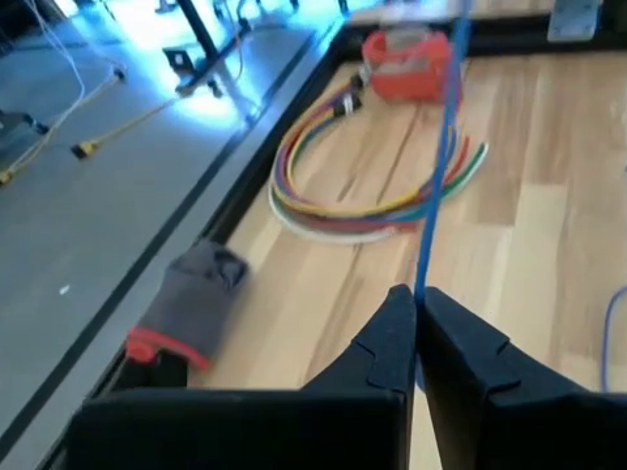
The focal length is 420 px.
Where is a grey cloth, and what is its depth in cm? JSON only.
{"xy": [201, 294], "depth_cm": 35.3}
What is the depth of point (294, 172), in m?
0.492
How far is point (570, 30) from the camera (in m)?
0.512
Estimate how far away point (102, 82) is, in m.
3.177
